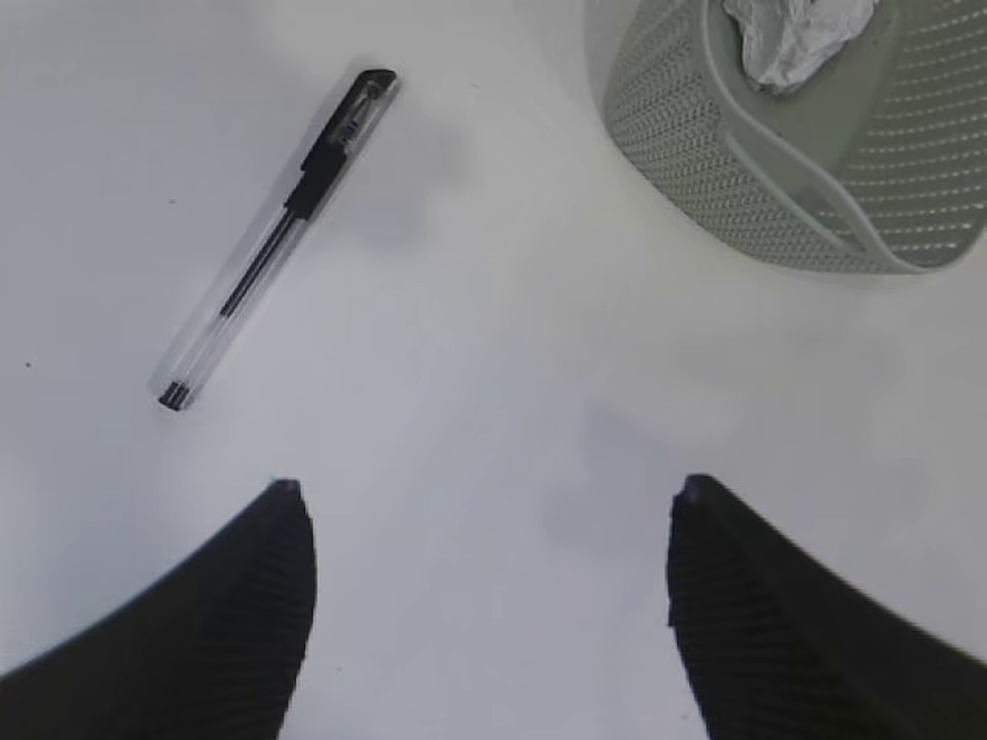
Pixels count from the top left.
Operator: left/right distance from the fingertips to the nearby pen @ (275, 235)
Robot: left 0.076 m
Operator: Along the tool's pointing axis, how far past the tip is the nearby pen @ (275, 235)?
Robot: 0.176 m
